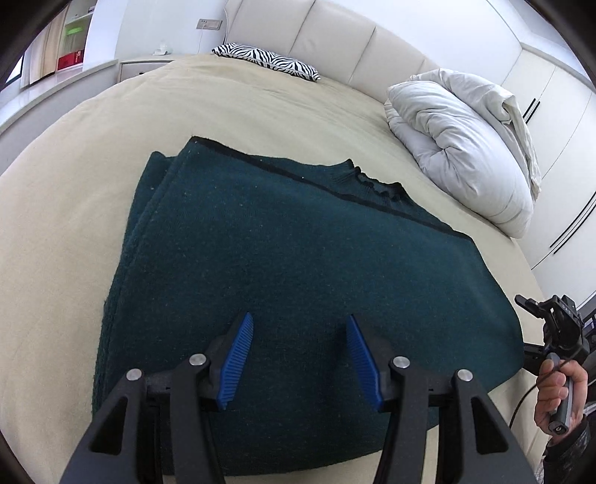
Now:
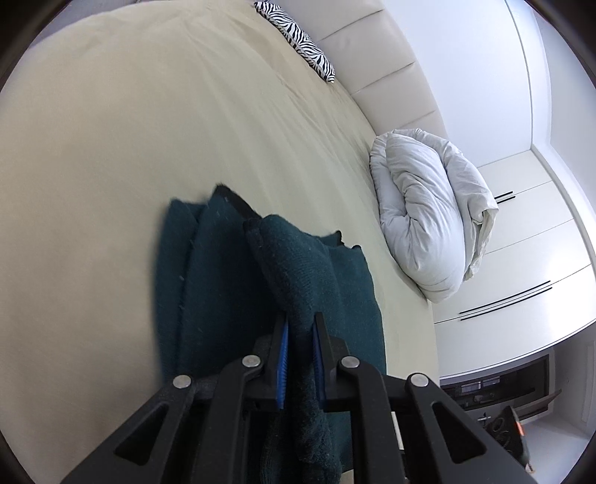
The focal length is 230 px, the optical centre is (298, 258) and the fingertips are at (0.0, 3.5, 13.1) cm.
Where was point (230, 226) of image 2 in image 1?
[203, 160]
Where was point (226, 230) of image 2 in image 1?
[198, 164]
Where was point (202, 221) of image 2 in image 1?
[175, 162]
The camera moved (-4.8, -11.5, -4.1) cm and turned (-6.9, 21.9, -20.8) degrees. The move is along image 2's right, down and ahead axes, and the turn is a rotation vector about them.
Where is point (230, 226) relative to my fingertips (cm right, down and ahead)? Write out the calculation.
In image 1: (203, 160)
Lens distortion: too large to triangulate
Depth by eye ≈ 16.4 cm
Right of the camera ≈ -5.0 cm
Down from the camera ≈ -2.4 cm
Offset = (right, down, depth) - fingertips = (-5.0, -2.4, 16.4) - (0.0, 3.5, 13.1) = (-5.0, -5.9, 3.3) cm
Between the fingers? no
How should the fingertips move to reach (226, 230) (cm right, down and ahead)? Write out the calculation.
In image 1: (198, 164)
Lens distortion: too large to triangulate
Depth by eye ≈ 16.0 cm
Right of the camera ≈ -5.2 cm
Down from the camera ≈ -2.0 cm
Offset = (right, down, depth) - fingertips = (-5.2, -2.0, 16.0) - (0.0, 3.5, 13.1) = (-5.2, -5.5, 2.9) cm
Between the fingers? no
